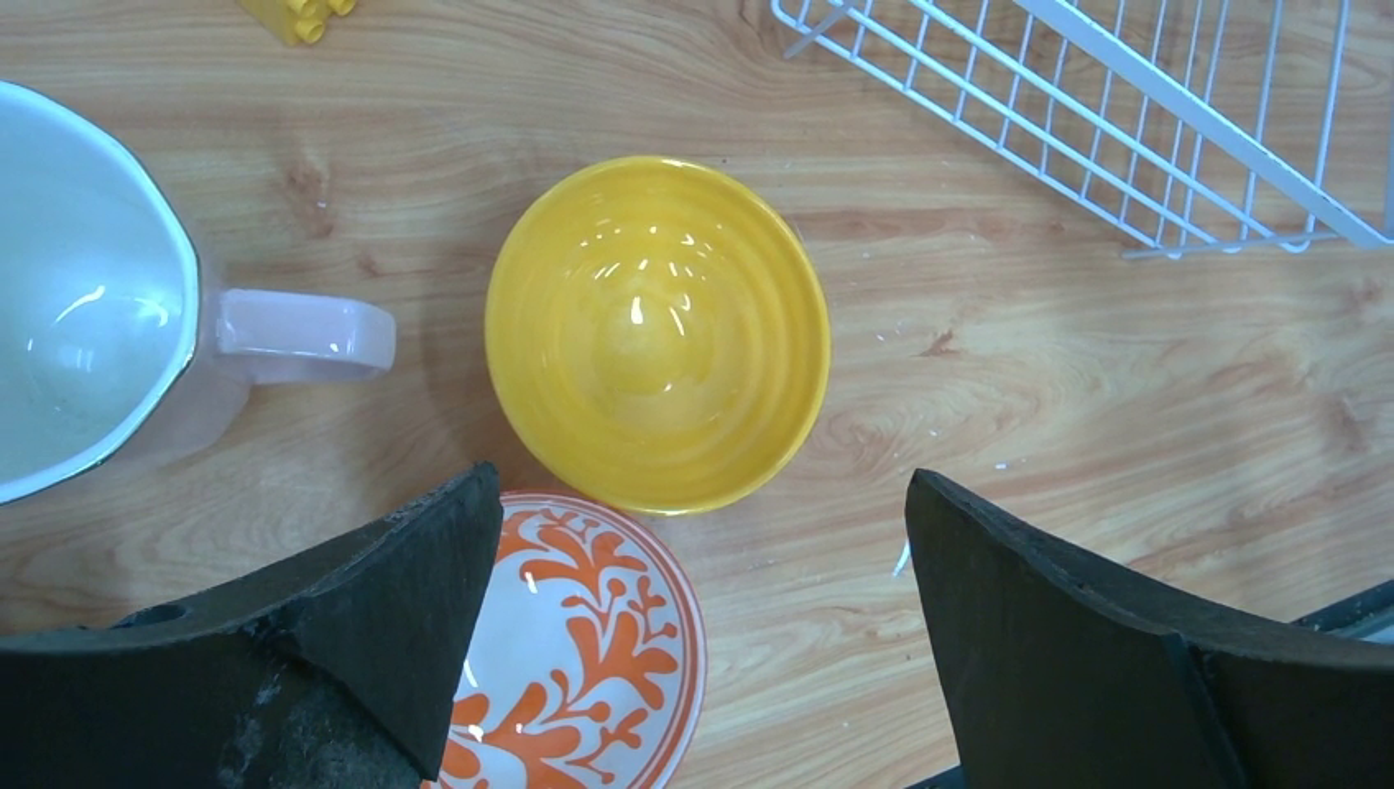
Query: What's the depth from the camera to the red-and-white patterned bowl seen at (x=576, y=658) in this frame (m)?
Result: 0.26 metres
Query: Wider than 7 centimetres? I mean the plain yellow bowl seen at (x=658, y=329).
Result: Yes
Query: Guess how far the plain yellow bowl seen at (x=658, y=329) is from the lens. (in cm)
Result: 28 centimetres
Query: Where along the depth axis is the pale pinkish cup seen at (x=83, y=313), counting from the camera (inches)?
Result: 9 inches
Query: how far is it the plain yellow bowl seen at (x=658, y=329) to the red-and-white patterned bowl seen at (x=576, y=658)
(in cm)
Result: 13 centimetres
